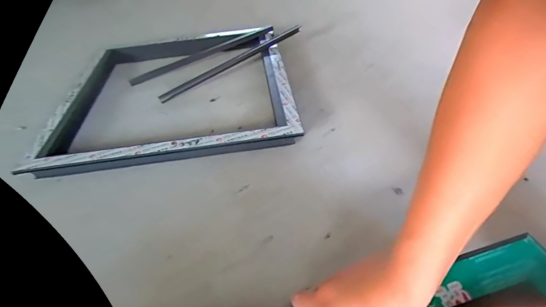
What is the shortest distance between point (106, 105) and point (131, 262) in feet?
1.83

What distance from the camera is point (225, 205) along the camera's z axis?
0.74 metres

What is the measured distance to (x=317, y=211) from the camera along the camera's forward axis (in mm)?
710

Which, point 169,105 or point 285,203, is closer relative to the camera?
point 285,203

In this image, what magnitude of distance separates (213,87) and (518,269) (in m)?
1.01

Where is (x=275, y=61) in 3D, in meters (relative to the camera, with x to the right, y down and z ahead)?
(0.007, -0.315, 1.138)

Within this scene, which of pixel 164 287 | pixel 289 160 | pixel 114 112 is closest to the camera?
pixel 164 287

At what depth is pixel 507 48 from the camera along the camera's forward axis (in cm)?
21.4

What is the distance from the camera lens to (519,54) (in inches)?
8.33

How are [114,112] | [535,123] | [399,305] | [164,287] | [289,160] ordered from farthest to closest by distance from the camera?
1. [114,112]
2. [289,160]
3. [164,287]
4. [399,305]
5. [535,123]

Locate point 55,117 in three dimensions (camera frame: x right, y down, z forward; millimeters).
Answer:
(-630, -105, 973)

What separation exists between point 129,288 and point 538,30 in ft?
2.18

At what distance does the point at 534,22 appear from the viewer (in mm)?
202

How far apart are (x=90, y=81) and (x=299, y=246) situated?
950 mm

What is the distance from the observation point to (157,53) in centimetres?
136.8

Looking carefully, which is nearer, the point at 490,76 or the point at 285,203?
the point at 490,76

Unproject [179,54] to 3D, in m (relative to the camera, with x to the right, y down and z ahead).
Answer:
(-0.391, -0.417, 1.400)

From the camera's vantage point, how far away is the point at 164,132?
1.05 metres

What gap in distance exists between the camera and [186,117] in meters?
1.08

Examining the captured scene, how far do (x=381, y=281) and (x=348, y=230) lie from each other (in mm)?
399

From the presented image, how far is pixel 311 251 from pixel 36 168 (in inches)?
26.31

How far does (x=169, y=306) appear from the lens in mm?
593

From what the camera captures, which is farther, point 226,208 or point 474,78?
point 226,208
